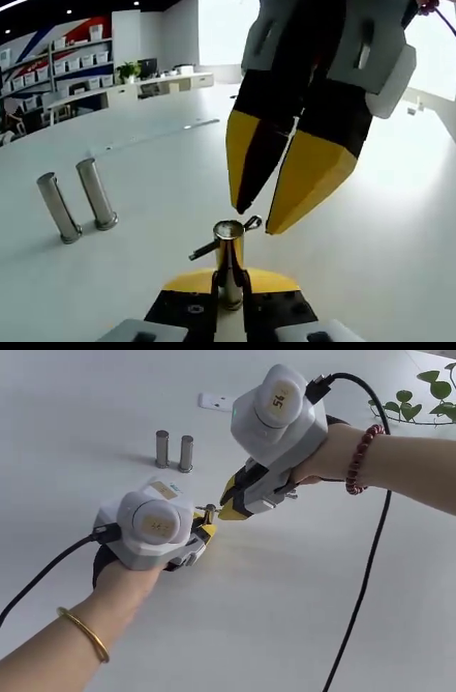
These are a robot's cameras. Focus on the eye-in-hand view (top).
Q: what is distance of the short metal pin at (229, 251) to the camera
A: Roughly 94 mm.
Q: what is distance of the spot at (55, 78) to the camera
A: Roughly 3230 mm.
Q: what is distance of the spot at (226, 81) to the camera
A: Roughly 3540 mm.
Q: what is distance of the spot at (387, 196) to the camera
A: Roughly 209 mm.
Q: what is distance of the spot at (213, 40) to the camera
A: Roughly 3457 mm.
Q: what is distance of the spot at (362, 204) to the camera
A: Roughly 201 mm.
